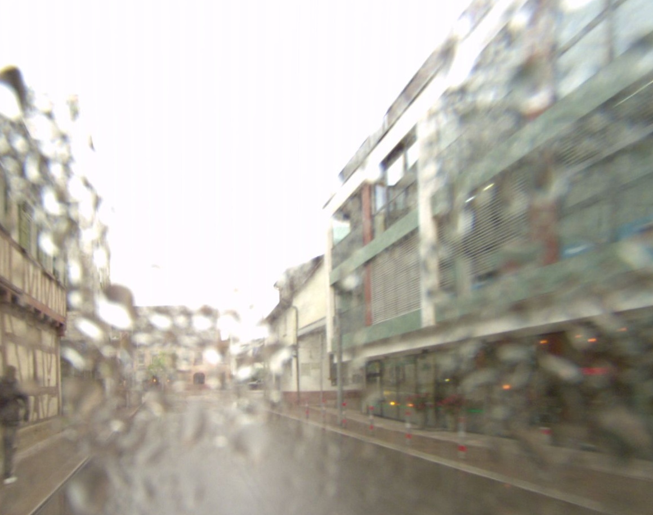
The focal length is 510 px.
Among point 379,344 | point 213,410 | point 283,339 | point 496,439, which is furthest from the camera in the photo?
point 283,339

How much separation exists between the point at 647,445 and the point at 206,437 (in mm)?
9674

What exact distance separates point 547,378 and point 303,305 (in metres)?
15.5

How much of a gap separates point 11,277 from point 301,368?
1971 cm

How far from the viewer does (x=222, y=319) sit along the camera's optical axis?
76.4 meters

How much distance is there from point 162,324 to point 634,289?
2566 inches

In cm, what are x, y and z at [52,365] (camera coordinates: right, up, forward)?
(-770, -285, 1298)

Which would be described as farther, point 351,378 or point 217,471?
point 351,378

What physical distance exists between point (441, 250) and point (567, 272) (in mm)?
4792

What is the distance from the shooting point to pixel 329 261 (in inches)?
920

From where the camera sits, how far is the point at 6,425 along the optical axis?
249 inches

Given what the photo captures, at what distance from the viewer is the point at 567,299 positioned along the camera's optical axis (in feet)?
34.7

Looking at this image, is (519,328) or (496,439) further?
(496,439)

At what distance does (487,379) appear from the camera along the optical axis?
1460 cm

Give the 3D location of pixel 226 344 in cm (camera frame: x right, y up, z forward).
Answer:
(-1447, -1217, 7204)

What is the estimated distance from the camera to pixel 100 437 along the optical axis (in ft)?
42.0

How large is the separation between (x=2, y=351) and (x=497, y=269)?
418 inches

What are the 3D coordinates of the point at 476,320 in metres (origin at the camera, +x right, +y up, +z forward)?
(3.35, -1.59, 13.18)

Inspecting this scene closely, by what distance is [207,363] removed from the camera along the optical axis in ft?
219

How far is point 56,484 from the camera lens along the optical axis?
22.2 ft

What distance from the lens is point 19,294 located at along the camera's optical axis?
9997 mm

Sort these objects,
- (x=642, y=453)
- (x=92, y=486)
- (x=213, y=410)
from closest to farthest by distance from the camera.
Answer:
(x=92, y=486) → (x=642, y=453) → (x=213, y=410)

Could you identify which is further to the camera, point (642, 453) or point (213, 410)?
point (213, 410)
